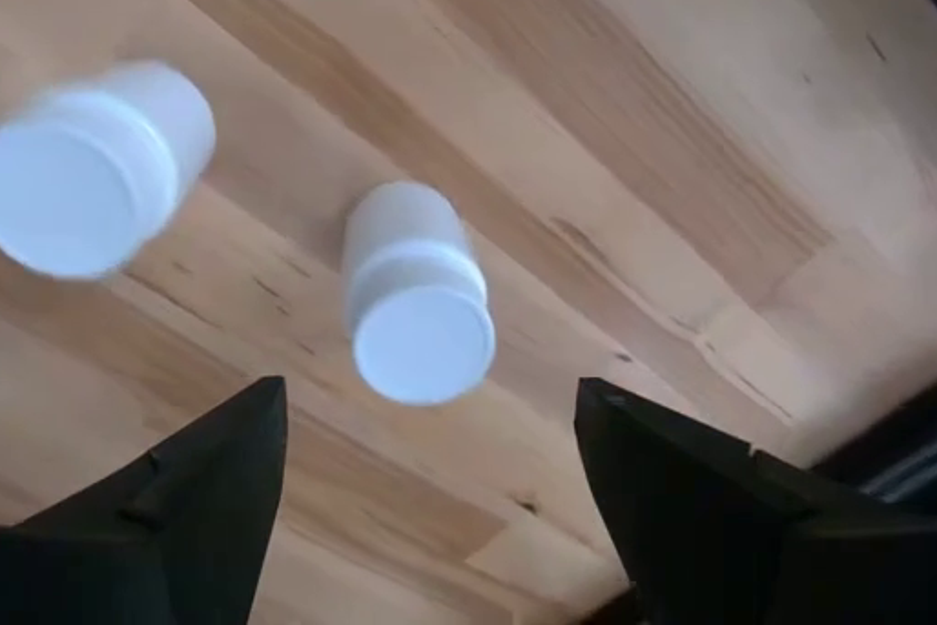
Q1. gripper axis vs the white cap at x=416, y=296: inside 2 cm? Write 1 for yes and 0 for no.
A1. 1

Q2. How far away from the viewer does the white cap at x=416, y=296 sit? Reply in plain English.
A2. Along the camera's viewing axis, the white cap at x=416, y=296 is 13.8 cm out.

